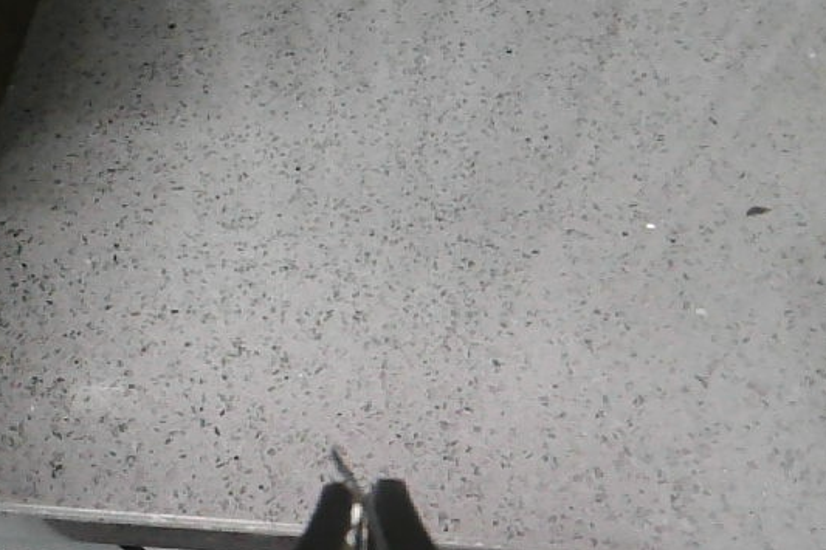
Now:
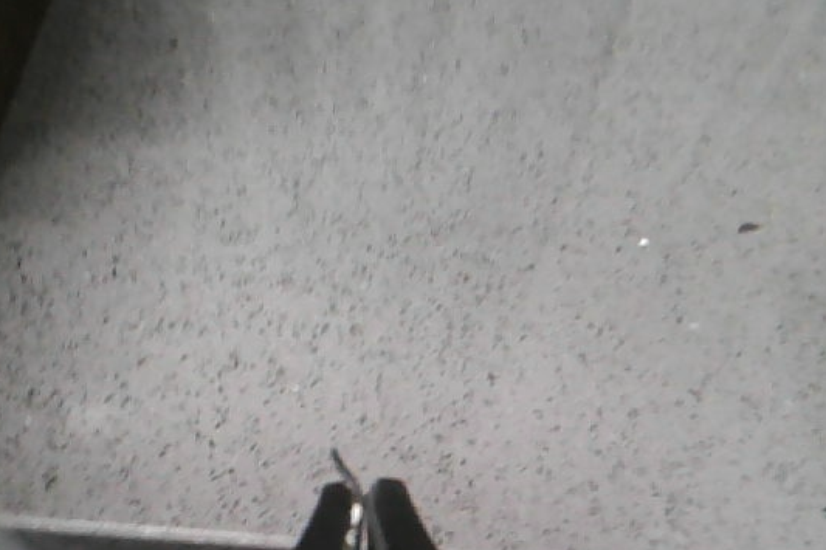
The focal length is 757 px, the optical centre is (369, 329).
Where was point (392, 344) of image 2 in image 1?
[397, 331]
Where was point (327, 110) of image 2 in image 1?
[329, 93]
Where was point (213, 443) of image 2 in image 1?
[218, 431]
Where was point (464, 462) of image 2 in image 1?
[469, 449]
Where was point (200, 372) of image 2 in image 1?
[204, 359]
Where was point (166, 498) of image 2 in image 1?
[172, 485]
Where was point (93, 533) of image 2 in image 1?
[98, 522]
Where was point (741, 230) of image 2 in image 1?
[749, 213]
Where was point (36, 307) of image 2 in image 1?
[37, 294]
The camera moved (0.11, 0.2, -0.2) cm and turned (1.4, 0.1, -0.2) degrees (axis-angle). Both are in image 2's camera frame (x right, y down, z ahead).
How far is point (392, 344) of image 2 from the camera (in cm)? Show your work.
Same point in image 1: (397, 331)
Lens distortion: small
Without the rotation = (397, 331) rotated by (-1.4, -0.1, 0.2) degrees = (396, 350)
Shift in y = 350 - 344 = 6 px, too small to triangulate
Depth by eye ~ 27.3 cm
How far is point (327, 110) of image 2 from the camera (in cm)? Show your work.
Same point in image 1: (329, 93)
Lens distortion: small
Without the rotation = (329, 93) rotated by (-1.4, -0.1, 0.2) degrees = (329, 113)
Shift in y = 113 - 110 = 3 px, too small to triangulate
Depth by eye ~ 32.8 cm
